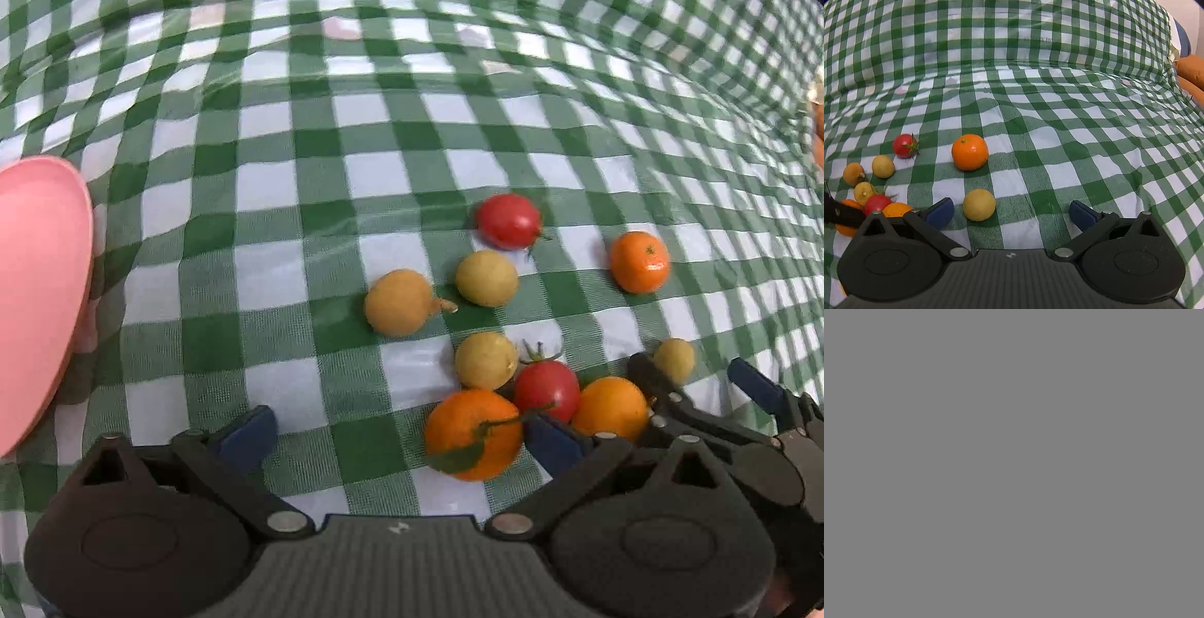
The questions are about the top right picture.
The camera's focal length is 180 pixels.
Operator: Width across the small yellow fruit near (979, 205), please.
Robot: ~1 inch.
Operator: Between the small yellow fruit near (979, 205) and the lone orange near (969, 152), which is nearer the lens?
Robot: The small yellow fruit.
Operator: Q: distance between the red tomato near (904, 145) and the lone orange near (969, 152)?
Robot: ~3 inches.
